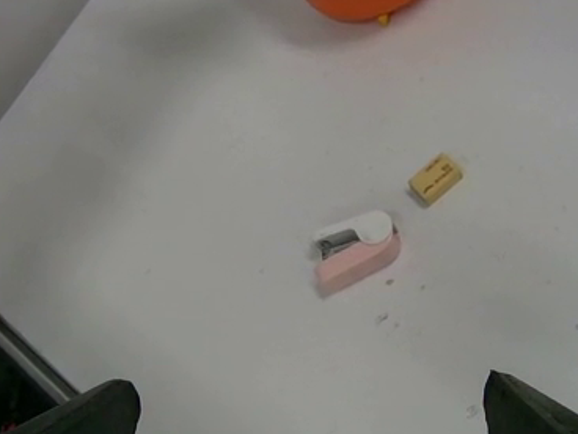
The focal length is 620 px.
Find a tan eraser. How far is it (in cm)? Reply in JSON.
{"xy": [437, 180], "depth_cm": 43.9}
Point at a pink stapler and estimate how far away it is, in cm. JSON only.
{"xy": [362, 230], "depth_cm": 43.1}
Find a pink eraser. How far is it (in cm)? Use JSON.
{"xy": [355, 263], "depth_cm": 42.8}
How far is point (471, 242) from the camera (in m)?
0.425
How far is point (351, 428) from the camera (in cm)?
41.3
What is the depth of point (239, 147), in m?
0.539
